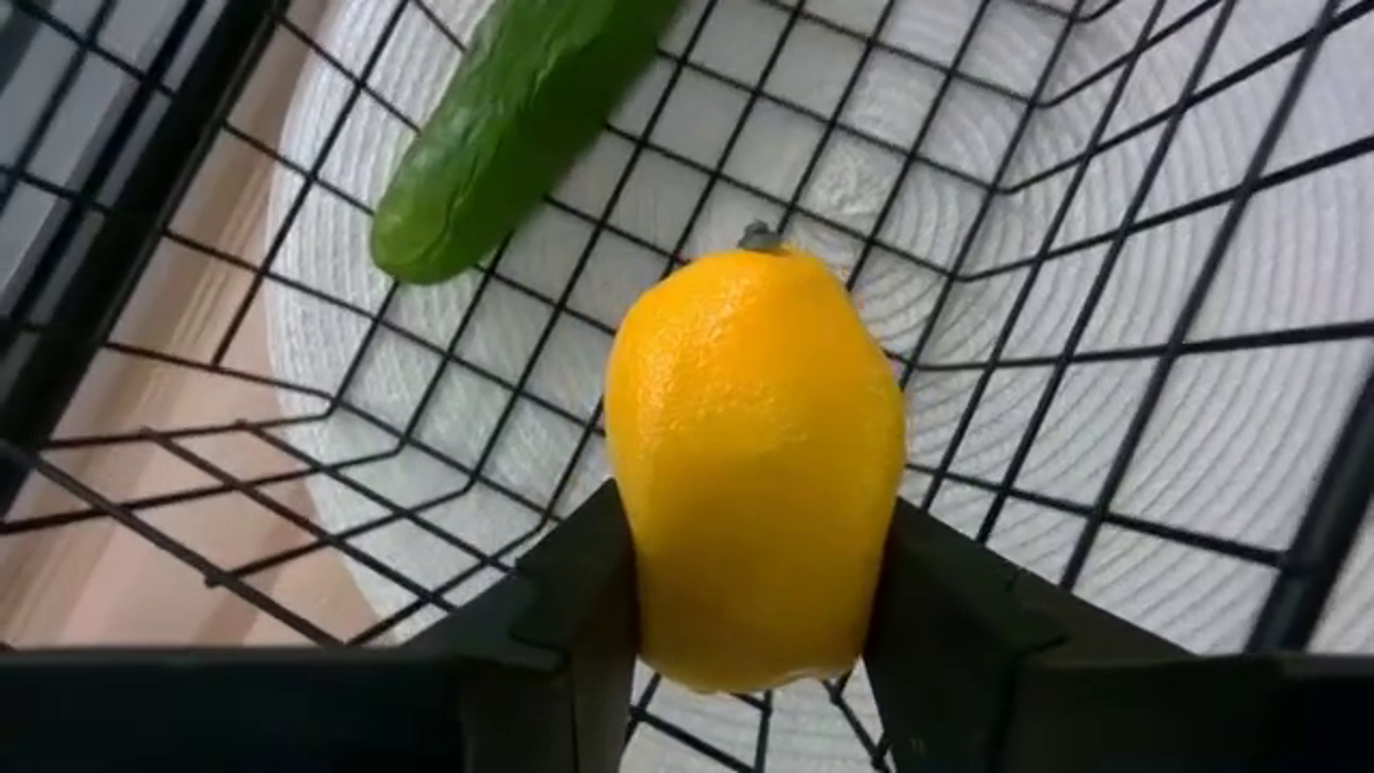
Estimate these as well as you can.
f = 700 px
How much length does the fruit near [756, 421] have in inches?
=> 2
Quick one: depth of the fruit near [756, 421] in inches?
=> 3
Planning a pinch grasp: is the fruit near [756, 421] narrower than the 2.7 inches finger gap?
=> yes
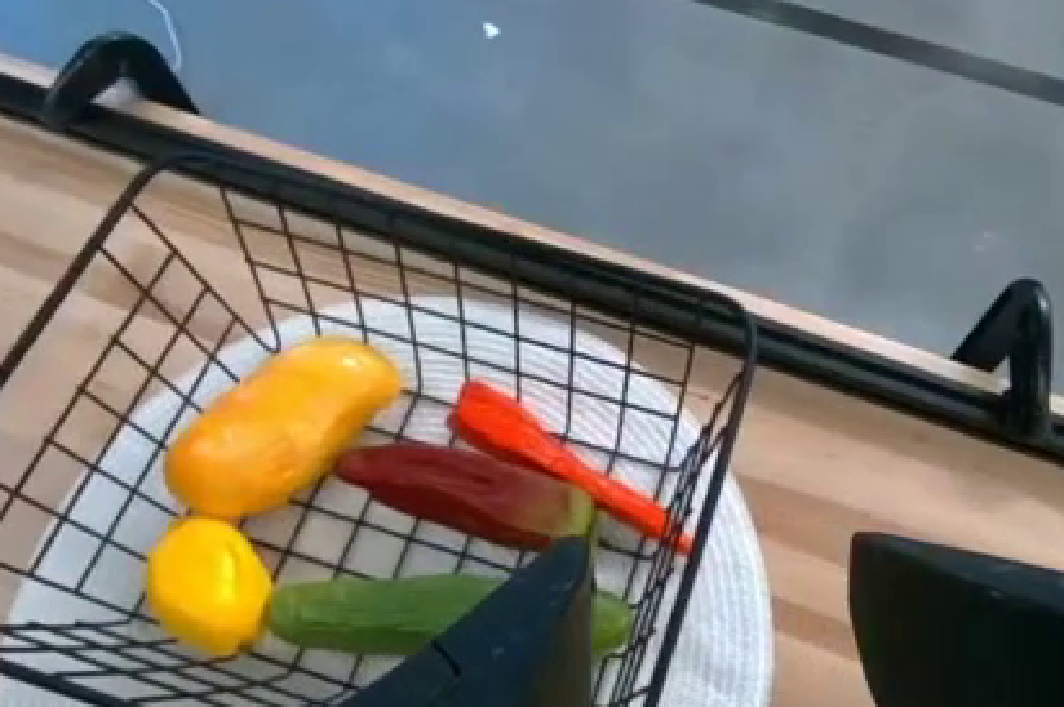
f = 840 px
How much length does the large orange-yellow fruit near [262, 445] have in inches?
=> 4
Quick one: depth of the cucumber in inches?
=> 15
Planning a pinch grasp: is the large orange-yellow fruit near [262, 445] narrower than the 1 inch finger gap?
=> no
